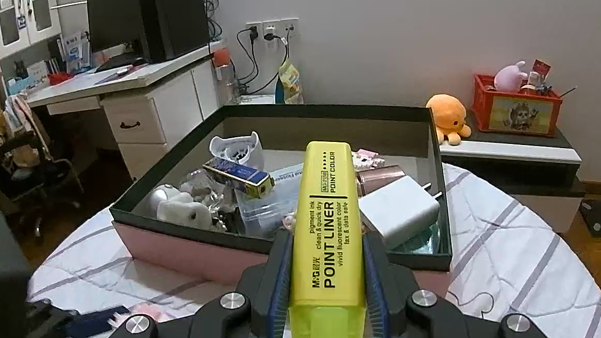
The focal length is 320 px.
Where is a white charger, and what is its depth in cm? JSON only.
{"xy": [399, 210], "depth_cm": 20.5}
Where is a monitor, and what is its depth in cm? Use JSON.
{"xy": [115, 14], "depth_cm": 120.5}
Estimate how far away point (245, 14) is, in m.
1.256
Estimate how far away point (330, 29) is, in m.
1.211
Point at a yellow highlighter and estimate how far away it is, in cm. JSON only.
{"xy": [329, 221], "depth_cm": 11.3}
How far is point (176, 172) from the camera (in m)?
0.322
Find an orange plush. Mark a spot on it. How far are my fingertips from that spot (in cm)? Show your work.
Where the fingertips would meet: at (327, 249), depth ≈ 12.9 cm
Orange plush: at (450, 117), depth ≈ 97.8 cm
Ahead = object depth - fingertip depth = 97.8 - 12.9 = 84.9 cm
Right of the fingertips ≈ 40.9 cm
Down from the fingertips ≈ -17.9 cm
Distance = √(ahead² + right² + down²) = √(84.9² + 40.9² + (-17.9)²) = 95.9 cm
